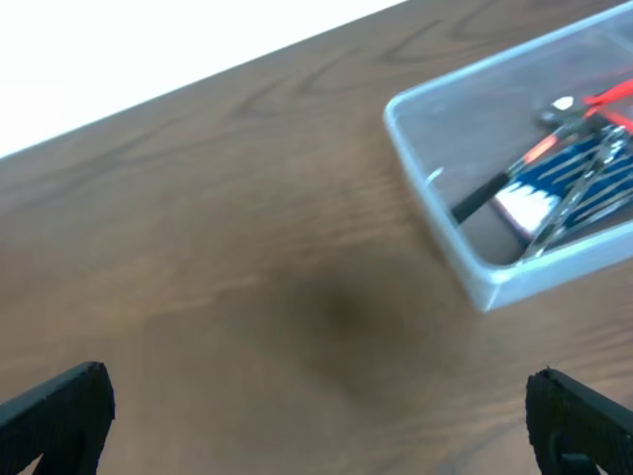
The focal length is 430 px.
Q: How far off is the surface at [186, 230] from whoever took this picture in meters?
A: It's about 0.481 m away.
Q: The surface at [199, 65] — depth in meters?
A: The depth is 0.602 m.
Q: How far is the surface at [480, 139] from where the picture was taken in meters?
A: 0.430 m from the camera.
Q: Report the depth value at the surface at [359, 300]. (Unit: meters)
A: 0.388 m or so.
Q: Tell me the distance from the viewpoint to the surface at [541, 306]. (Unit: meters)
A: Roughly 0.345 m.
